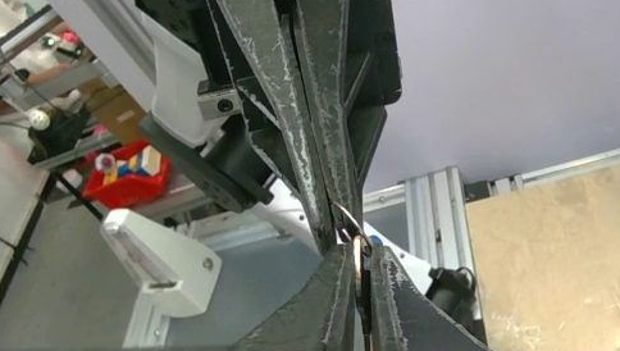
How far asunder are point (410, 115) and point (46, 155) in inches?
43.68

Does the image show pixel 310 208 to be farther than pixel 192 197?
No

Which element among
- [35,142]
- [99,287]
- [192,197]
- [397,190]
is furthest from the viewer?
[99,287]

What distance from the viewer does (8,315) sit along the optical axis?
2559 millimetres

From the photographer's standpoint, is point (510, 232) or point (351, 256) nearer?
point (351, 256)

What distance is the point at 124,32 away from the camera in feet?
2.277

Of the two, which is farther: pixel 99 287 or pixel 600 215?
pixel 99 287

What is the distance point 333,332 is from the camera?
0.282 feet

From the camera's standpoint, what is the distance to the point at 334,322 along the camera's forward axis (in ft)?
0.296

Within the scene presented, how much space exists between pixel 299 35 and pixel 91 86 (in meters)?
1.090

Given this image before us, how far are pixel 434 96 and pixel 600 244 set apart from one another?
295 mm

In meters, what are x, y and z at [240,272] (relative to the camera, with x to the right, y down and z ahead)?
(-0.114, 0.161, 0.938)

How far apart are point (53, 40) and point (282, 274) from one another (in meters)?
0.662

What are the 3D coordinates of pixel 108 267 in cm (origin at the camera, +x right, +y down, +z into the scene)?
(-84.6, 38.9, 244.0)

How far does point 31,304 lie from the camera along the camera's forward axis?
2.532m

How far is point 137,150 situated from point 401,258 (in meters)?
0.855

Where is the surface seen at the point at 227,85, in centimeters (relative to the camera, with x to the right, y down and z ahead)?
(-3.1, -3.4, 21.8)

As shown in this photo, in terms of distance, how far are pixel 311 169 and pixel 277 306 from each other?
732mm

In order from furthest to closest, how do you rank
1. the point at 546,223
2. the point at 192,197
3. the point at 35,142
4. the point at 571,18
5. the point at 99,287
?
the point at 99,287
the point at 35,142
the point at 192,197
the point at 546,223
the point at 571,18

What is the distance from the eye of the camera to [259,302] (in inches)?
34.49

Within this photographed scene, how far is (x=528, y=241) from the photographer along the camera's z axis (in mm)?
724

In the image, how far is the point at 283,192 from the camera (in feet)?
1.773

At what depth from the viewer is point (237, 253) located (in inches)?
38.36
